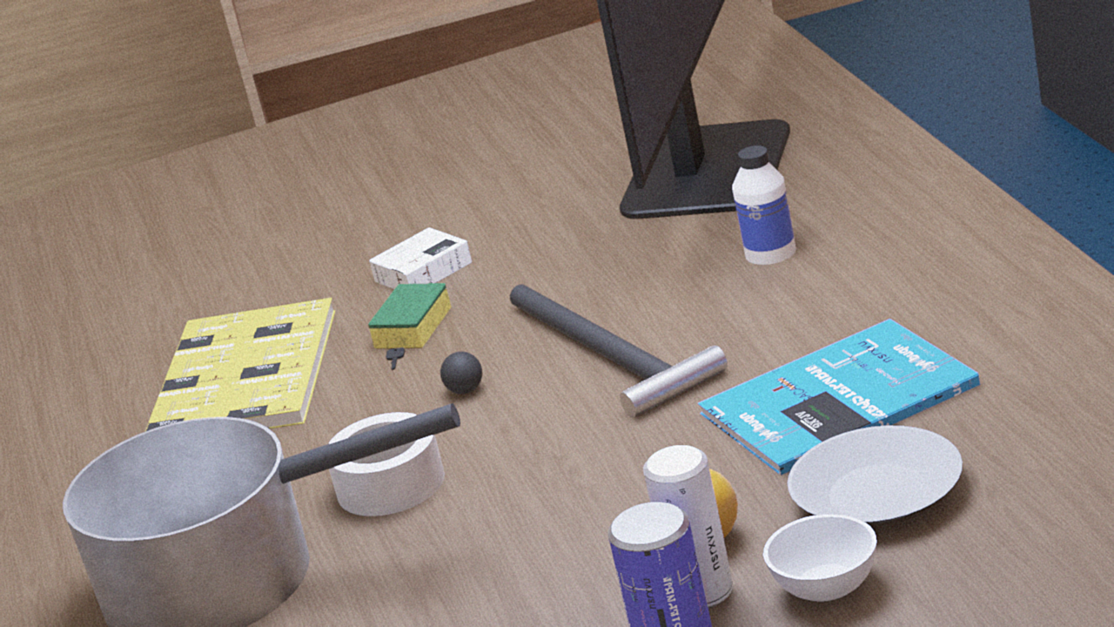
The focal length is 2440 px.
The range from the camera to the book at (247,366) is eight feet.
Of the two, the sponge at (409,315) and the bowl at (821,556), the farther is the sponge.
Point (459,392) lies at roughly eight feet from the camera.
